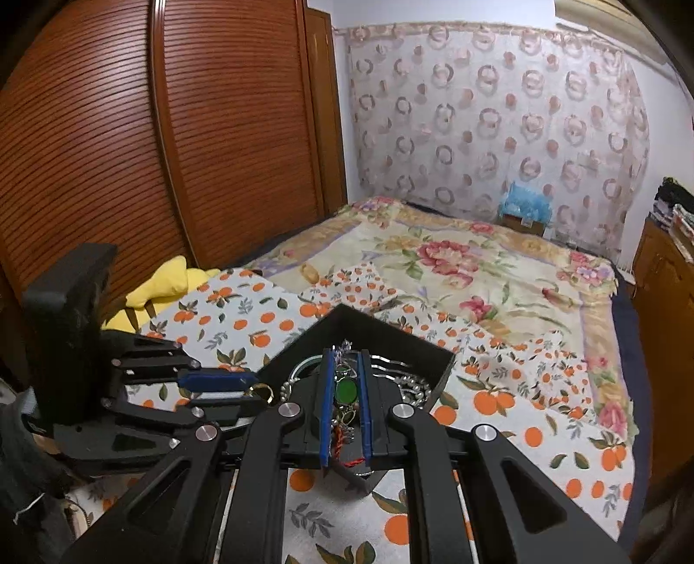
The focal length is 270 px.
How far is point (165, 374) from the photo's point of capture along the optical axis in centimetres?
15.4

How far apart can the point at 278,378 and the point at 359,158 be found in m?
2.230

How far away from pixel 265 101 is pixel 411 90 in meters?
1.242

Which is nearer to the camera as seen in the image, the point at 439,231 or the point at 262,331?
the point at 262,331

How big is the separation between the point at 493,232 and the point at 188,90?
137.6cm

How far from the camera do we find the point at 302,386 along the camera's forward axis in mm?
97

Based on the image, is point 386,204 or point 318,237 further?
point 386,204

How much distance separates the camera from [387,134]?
1815 millimetres

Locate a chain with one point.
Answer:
[342,427]

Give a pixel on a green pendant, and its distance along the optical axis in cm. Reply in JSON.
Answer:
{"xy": [347, 389], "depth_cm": 11.6}

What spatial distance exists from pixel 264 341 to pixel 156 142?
824 mm

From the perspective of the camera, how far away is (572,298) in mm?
702

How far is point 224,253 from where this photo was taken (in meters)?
0.966

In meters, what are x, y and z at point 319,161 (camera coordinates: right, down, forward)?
(-0.133, -0.656, 1.214)

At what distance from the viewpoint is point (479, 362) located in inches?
21.18

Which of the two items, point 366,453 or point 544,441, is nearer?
point 366,453

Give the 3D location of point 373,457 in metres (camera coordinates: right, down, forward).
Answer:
(0.008, 0.048, 0.066)

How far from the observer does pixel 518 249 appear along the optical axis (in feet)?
3.200

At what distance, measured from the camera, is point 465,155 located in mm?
1576
